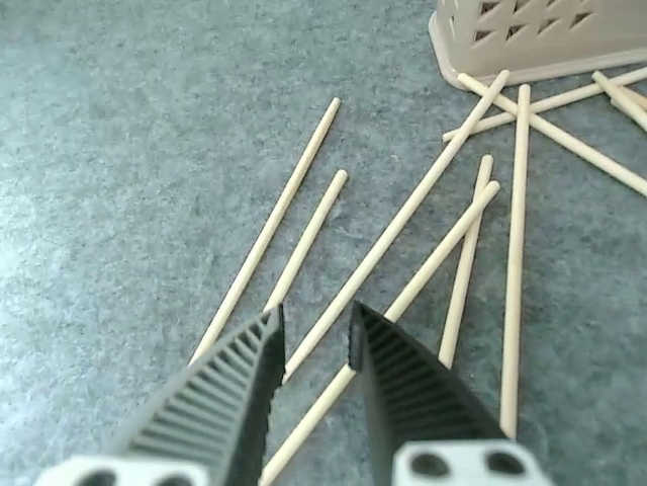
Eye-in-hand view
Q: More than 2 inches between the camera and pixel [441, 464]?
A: Yes
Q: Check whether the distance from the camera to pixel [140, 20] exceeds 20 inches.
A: No
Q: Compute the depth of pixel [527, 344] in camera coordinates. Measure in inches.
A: 7.5
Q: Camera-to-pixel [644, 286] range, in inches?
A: 7.6
